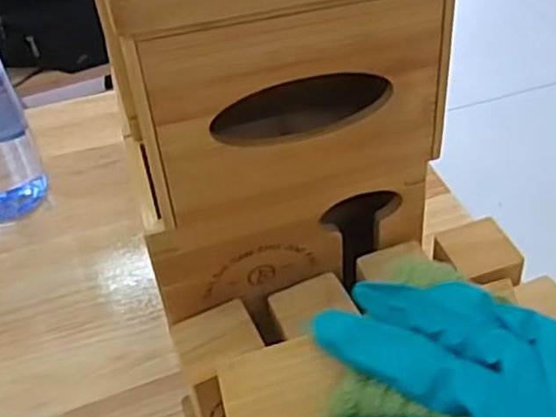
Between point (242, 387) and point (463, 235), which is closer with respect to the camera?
point (242, 387)

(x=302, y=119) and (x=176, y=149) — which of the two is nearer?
(x=176, y=149)

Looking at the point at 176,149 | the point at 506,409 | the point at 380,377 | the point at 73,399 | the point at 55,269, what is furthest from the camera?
the point at 55,269

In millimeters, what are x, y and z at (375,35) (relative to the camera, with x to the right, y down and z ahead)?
(48, -85, 324)

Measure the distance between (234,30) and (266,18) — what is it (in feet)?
0.051

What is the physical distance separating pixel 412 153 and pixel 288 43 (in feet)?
0.366

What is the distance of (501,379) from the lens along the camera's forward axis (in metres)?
0.281

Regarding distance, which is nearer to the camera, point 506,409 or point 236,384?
point 506,409

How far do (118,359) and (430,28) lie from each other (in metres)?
0.309

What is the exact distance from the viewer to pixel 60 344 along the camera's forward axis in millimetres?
506

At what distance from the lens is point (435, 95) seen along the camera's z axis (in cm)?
36.0

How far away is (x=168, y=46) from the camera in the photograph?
29.9 centimetres

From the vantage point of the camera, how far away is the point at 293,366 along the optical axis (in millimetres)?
324

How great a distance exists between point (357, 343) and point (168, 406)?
7.62 inches

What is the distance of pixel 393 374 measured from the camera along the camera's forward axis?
0.303 meters

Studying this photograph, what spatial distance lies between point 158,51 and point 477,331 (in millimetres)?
187

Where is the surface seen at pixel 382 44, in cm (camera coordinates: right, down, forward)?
(5.2, -8.1, 32.9)

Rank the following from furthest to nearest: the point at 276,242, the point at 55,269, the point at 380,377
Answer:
the point at 55,269
the point at 276,242
the point at 380,377

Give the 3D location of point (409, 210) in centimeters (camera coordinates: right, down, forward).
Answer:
(8.4, 0.1, 42.9)

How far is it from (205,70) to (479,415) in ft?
0.617

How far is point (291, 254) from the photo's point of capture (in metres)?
0.417

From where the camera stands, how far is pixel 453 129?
199.9 cm

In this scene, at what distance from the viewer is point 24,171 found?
0.562m
